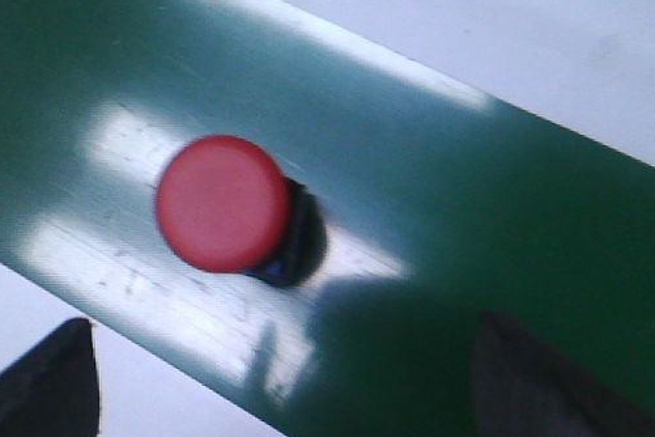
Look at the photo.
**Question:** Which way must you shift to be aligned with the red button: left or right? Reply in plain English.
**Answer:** To line up with the red button, the gripper must shift left.

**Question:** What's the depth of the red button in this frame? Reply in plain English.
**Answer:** In camera coordinates, the red button has a depth of 16.0 cm.

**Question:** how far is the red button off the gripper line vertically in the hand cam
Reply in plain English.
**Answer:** The TCP, moving up or down in the tool frame to center on the red button, needs to go 1.3 cm up.

